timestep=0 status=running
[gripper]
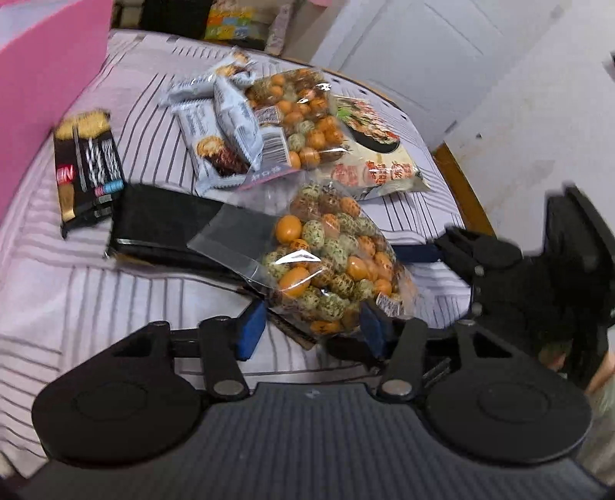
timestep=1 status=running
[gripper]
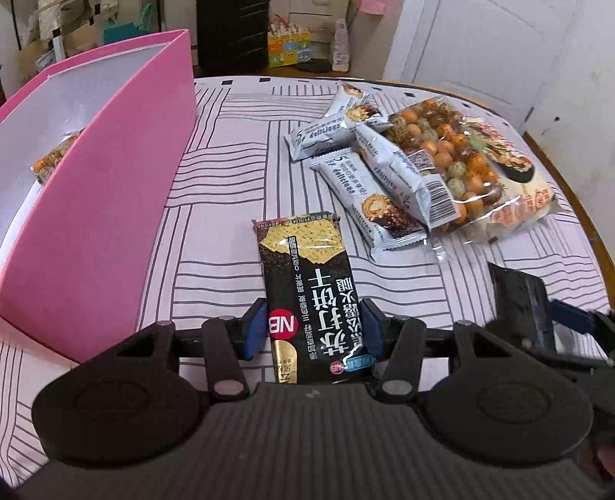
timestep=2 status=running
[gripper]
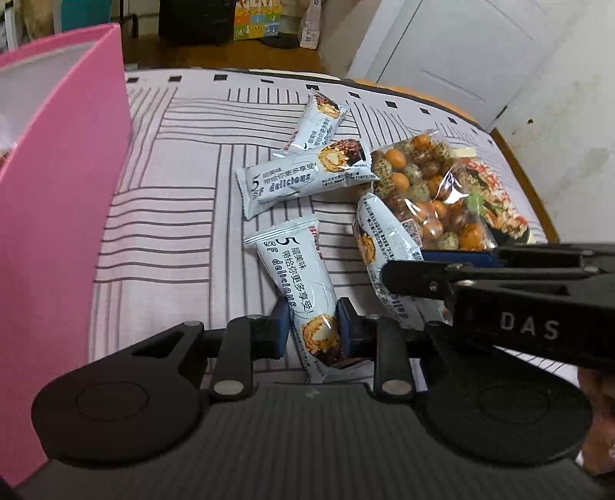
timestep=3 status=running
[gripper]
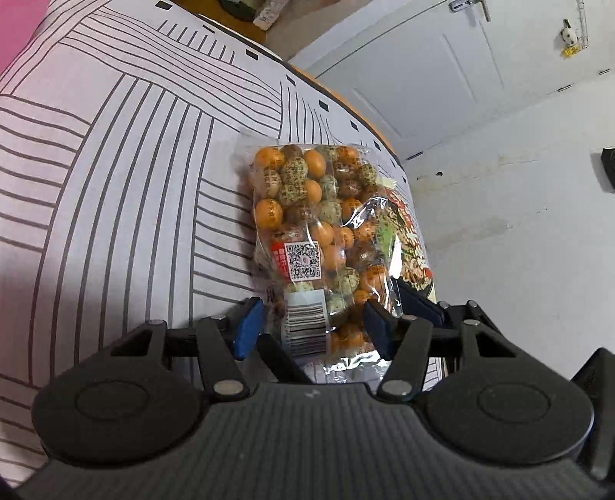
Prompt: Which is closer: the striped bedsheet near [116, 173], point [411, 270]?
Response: the striped bedsheet near [116, 173]

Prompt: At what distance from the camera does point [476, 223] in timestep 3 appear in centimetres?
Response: 132.9 cm

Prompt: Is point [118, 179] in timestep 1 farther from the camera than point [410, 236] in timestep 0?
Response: no

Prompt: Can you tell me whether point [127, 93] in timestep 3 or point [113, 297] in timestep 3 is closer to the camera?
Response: point [113, 297] in timestep 3

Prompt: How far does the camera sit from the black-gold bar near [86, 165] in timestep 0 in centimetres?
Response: 15.6 cm

